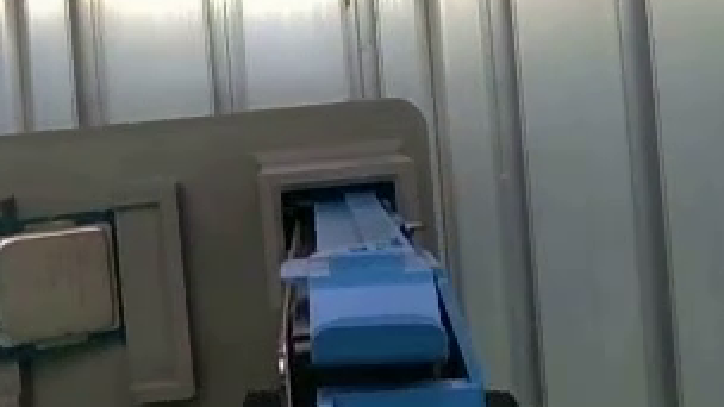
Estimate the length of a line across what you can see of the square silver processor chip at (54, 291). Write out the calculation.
Actual span ≈ 3.3 cm
Edges: (48, 223), (59, 344)
Span in pixels = √((59 - 48)² + (344 - 223)²) = 121 px
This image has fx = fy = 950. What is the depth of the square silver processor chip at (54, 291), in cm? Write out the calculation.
Distance from the camera = focal length × actual span / span in pixels = 950 × 3.3 / 121 = 25.9 cm
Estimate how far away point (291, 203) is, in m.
0.237
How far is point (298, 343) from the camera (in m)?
0.137
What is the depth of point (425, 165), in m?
0.271
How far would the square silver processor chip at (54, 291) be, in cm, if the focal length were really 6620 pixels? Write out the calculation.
Distance from the camera = focal length × actual span / span in pixels = 6620 × 3.3 / 121 = 180.5 cm
